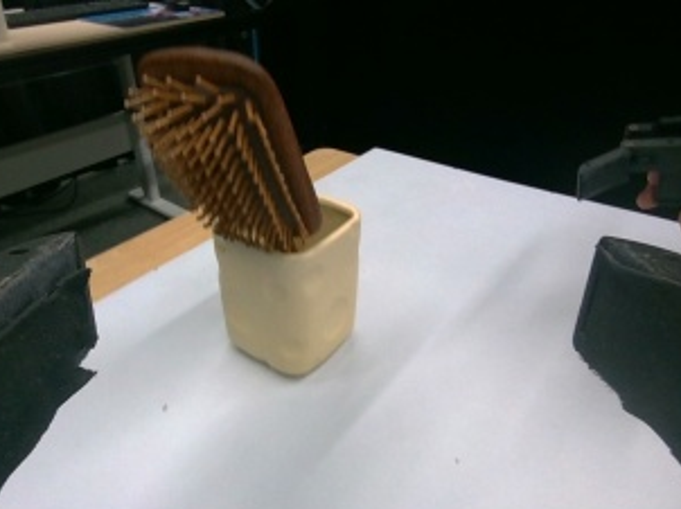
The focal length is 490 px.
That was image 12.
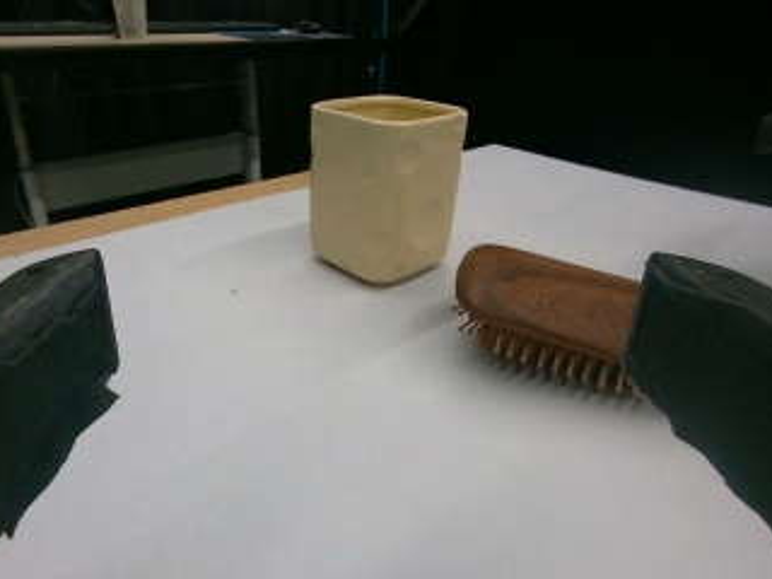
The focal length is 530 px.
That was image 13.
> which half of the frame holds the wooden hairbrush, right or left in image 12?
Left
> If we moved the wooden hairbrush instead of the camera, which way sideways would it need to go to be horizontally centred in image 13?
Left
